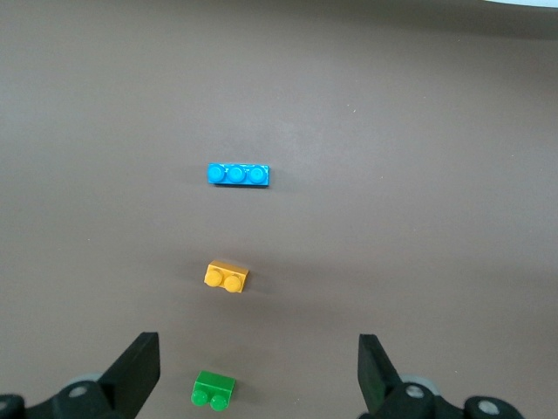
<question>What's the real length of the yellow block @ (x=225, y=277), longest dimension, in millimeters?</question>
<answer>Around 66 millimeters long.</answer>
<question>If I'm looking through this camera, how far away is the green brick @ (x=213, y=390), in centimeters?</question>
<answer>About 54.9 centimeters.</answer>
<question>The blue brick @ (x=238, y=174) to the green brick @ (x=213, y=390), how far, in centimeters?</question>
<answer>Around 35.4 centimeters.</answer>
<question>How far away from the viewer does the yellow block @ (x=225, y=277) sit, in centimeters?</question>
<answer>53.4 centimeters, roughly.</answer>
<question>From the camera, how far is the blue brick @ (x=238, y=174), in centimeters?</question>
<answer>Approximately 52.2 centimeters.</answer>
